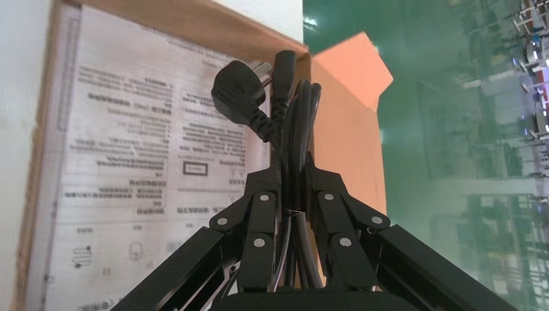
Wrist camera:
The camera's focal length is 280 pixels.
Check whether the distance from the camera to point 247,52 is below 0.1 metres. No
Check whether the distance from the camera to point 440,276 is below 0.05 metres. No
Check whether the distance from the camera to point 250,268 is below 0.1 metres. Yes
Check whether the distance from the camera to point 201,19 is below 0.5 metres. Yes
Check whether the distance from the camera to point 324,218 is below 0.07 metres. No
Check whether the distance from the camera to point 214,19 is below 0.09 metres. No
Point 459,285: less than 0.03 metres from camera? No
